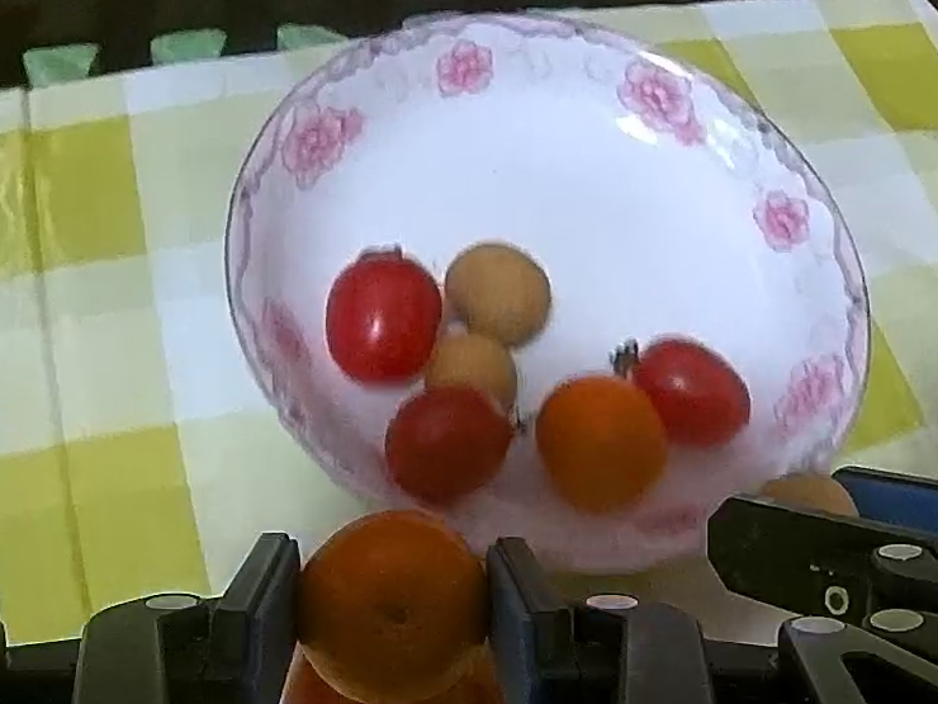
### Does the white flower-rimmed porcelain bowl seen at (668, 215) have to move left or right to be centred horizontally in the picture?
left

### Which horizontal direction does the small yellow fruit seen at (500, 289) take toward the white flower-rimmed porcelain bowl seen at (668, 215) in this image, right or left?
right

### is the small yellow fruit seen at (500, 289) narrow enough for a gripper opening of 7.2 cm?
yes

